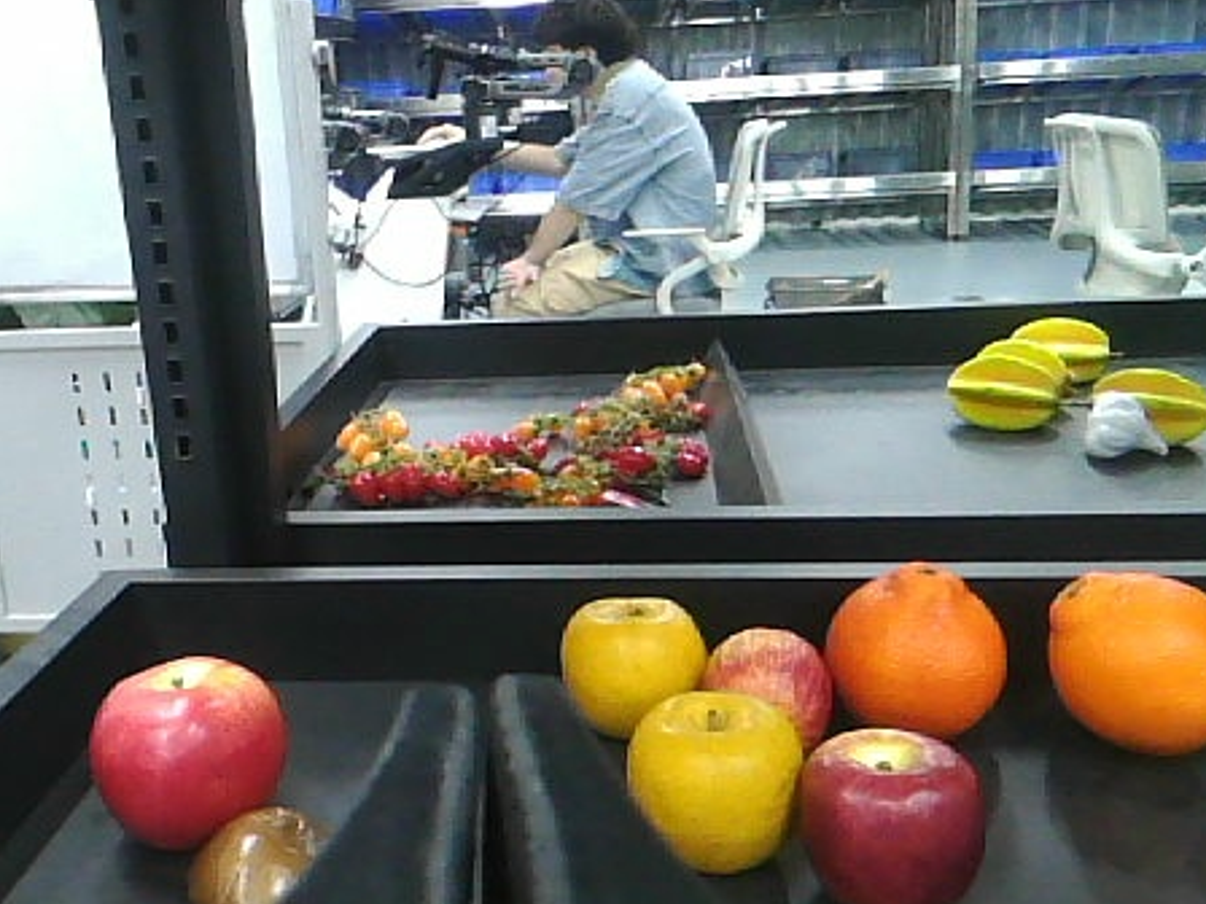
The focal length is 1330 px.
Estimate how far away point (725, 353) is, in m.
1.572
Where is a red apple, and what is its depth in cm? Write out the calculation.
Location: (895, 824)
Edge pixels: (800, 825), (986, 825)
Apparent size = 986 − 800 = 186 px
Physical size ≈ 7.7 cm
Depth = focal length × physical size / apparent size = 1330 × 7.7 / 186 = 55.1 cm
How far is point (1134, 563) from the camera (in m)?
0.790
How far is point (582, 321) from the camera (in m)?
1.589
